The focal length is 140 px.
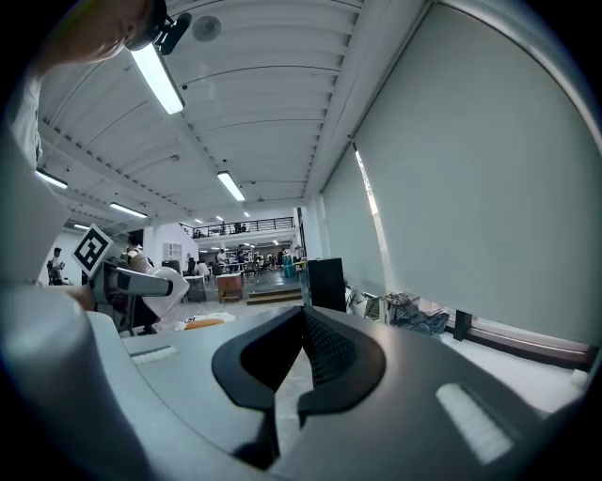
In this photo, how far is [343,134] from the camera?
1.600 m

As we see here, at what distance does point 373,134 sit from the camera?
120.1 cm

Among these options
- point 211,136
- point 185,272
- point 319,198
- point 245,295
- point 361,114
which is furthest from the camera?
point 185,272

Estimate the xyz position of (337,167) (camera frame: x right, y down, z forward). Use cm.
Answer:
(56.9, -116.1, 222.5)

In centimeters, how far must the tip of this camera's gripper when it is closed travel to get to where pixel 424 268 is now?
124.5

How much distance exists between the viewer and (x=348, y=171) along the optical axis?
6.210ft

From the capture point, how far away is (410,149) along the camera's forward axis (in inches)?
33.14

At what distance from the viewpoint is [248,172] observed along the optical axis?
2.622 meters

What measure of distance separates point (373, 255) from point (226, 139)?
2.570 meters

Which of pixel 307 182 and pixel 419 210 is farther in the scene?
pixel 307 182

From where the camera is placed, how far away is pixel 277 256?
5.589 meters

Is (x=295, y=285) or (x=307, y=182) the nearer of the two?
(x=307, y=182)

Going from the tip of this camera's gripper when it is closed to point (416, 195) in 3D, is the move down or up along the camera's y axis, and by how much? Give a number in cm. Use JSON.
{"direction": "up", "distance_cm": 36.5}

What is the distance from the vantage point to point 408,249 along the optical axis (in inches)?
41.43

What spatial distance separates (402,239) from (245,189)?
132.31 inches

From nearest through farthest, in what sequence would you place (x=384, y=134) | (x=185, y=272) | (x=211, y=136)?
1. (x=384, y=134)
2. (x=211, y=136)
3. (x=185, y=272)

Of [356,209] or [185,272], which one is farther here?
[185,272]

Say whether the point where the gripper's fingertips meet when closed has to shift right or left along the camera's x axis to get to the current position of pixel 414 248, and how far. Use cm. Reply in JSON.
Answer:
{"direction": "right", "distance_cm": 91.6}

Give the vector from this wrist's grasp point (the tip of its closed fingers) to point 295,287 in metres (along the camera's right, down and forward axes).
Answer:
(-0.224, 1.482, 4.032)

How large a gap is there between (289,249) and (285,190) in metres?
2.748

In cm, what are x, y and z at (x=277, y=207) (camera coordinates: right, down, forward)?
(-77.5, -85.7, 406.6)

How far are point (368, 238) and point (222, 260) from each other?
5.433 m

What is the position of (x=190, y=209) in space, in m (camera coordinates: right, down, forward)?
(-3.462, -0.838, 3.637)

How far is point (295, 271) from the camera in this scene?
17.292 ft

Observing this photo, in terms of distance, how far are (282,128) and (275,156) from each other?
0.637 metres

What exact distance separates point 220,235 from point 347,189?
521.1cm

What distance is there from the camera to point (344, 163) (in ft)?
6.418
